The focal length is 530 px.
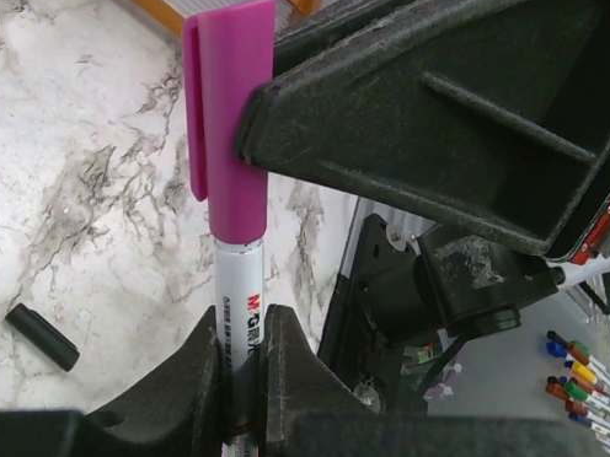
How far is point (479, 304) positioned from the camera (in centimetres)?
36.2

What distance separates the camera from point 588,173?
0.12m

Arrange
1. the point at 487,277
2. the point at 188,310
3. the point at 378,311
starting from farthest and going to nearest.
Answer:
the point at 378,311 > the point at 487,277 > the point at 188,310

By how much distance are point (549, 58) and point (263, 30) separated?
6.8 cm

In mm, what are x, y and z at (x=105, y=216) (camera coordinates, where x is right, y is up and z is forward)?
(-123, 7, 321)

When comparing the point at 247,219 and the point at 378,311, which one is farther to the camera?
the point at 378,311

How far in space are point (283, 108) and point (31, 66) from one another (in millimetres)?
304

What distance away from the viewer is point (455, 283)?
0.38m

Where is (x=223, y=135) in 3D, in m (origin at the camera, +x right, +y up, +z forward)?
(-0.013, 0.015, 0.087)

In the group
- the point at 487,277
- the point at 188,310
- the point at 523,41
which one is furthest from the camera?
the point at 487,277

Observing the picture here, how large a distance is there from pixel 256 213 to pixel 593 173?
0.08m

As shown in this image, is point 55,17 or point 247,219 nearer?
point 247,219

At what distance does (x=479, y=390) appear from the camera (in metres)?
0.54

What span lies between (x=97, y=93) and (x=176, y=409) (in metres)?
0.33

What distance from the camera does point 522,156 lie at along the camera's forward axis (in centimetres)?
12.5

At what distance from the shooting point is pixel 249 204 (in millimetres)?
93

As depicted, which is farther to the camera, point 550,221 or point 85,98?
point 85,98

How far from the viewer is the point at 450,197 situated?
12.0 centimetres

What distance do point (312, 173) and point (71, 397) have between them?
0.23 m

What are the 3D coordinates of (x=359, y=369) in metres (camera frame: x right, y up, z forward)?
(0.043, -0.111, 0.419)

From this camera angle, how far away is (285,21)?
1.787ft

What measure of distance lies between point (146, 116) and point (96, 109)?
0.128 ft

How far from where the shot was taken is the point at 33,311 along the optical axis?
26.3 centimetres
